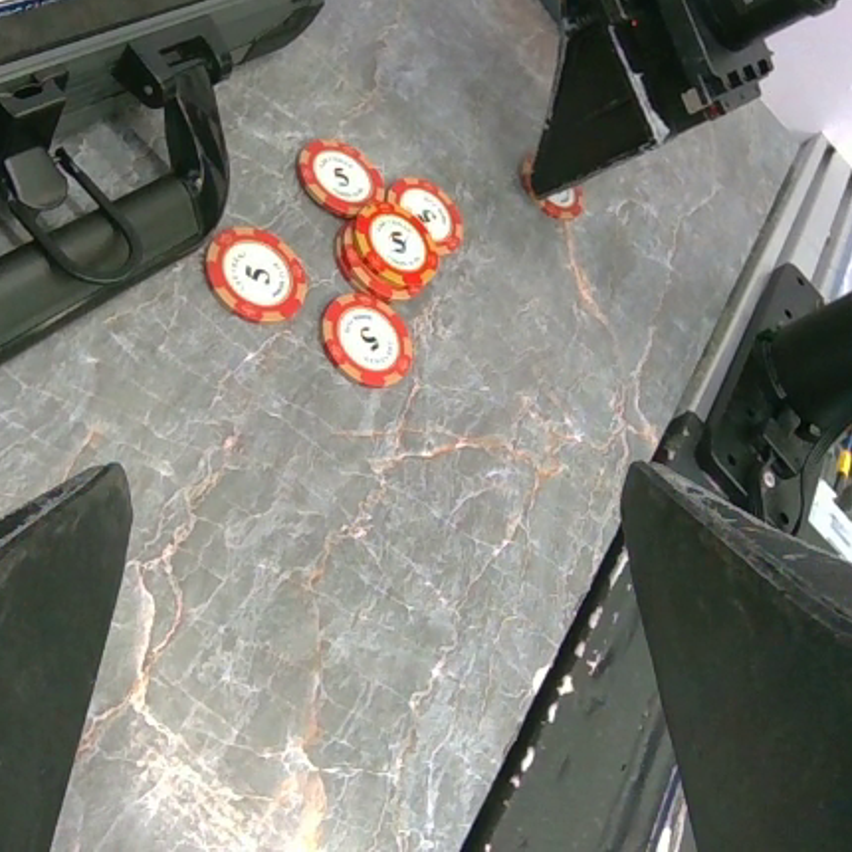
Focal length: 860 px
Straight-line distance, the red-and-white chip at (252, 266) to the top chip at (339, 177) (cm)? About 7 cm
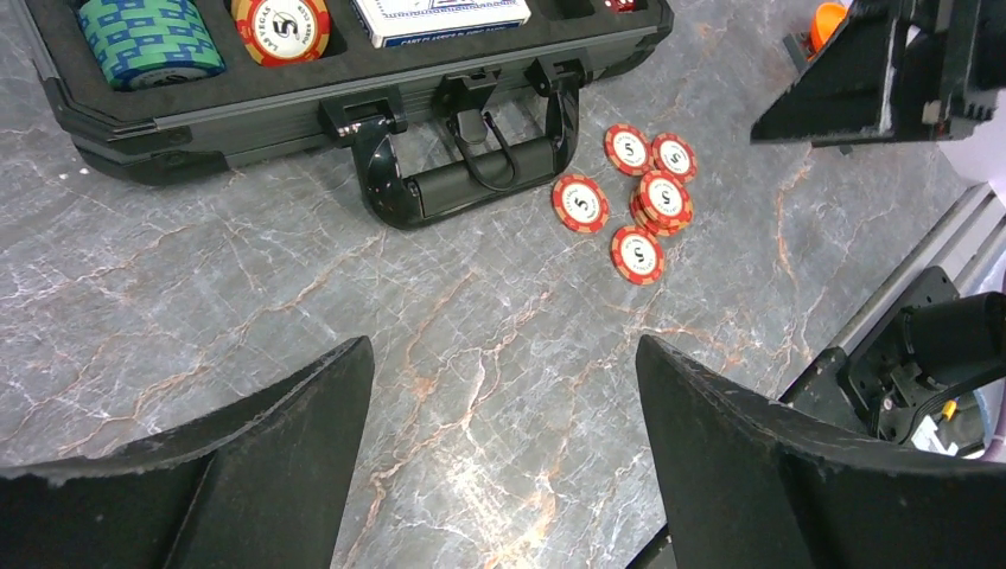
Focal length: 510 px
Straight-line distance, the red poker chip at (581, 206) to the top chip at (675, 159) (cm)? About 10 cm
